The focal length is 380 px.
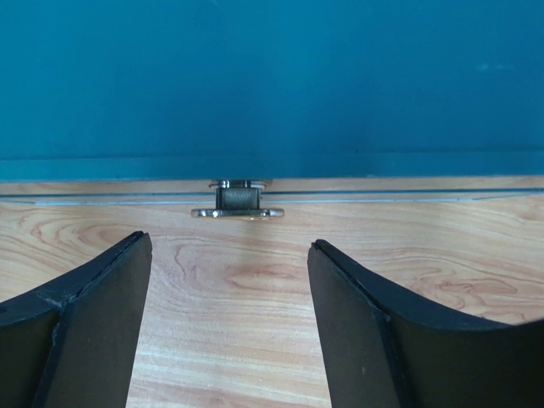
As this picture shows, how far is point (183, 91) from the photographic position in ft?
0.412

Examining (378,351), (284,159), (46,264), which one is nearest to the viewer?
(378,351)

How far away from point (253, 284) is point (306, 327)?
0.050 metres

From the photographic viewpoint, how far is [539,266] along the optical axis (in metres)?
0.291

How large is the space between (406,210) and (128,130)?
224 millimetres

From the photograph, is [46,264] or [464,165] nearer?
[464,165]

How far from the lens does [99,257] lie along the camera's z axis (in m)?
0.110

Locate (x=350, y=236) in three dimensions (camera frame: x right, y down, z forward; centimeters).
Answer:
(5.7, 2.4, 28.6)

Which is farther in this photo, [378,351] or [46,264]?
[46,264]

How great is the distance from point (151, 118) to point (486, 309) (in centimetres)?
27.6

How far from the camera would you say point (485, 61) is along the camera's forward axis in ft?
0.430

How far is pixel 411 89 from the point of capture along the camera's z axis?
12.9 cm

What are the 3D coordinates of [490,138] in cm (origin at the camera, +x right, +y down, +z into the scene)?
(7.0, -2.1, 12.9)

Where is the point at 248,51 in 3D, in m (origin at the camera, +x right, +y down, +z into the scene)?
(-0.008, -0.052, 0.128)

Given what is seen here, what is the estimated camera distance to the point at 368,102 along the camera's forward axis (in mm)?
128

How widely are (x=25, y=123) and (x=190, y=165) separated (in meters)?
0.061

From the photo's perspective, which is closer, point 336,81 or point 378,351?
point 378,351

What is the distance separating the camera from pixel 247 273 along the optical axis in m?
0.281

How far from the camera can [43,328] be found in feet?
0.204

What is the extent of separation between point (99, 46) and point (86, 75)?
1.2 centimetres

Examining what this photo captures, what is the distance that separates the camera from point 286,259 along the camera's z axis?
0.930ft

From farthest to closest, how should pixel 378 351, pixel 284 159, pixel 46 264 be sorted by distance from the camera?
pixel 46 264 → pixel 284 159 → pixel 378 351

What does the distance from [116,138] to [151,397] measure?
0.229 meters
